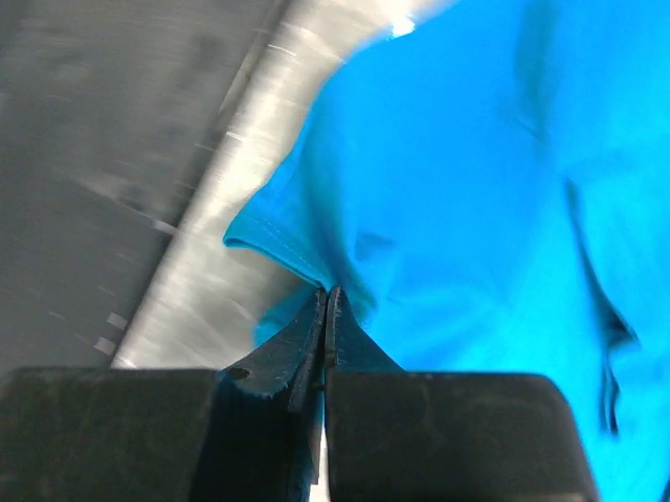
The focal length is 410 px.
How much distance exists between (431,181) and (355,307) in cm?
6.3

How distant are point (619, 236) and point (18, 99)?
0.26 m

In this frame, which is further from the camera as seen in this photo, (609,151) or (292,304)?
(609,151)

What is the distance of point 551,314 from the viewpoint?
0.21 meters

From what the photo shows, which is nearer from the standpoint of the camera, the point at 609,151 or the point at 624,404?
the point at 609,151

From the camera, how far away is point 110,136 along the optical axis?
5.56 inches

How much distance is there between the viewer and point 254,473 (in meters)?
0.05

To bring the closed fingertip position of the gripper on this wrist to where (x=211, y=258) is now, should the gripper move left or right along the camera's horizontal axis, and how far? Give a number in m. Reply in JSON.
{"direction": "left", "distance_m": 0.046}

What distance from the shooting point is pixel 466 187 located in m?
0.18

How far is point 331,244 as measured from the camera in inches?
6.39

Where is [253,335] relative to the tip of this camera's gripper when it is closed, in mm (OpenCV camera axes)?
(-32, 18, 23)

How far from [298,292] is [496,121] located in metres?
0.11

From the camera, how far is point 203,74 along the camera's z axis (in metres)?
0.14

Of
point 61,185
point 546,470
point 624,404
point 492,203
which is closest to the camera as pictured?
point 546,470

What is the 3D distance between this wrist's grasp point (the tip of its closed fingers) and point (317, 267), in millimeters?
17

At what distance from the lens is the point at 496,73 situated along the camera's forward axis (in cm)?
17.3

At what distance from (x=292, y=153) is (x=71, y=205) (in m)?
0.08

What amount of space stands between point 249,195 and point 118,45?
0.215ft

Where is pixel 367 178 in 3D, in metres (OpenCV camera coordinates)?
(0.010, -0.029, 0.167)

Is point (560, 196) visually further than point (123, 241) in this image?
Yes

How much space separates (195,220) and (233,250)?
1.9 centimetres

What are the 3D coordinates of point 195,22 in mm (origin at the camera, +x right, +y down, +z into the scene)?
(-51, -78, 141)

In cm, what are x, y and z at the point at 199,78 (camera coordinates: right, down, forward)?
(-5.1, -6.0, 14.5)

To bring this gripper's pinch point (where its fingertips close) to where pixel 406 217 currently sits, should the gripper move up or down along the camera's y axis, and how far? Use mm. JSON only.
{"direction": "up", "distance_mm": 32}

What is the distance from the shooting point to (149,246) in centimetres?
15.4

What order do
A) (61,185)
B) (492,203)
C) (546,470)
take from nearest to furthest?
(546,470)
(61,185)
(492,203)

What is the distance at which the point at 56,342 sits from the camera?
5.95 inches
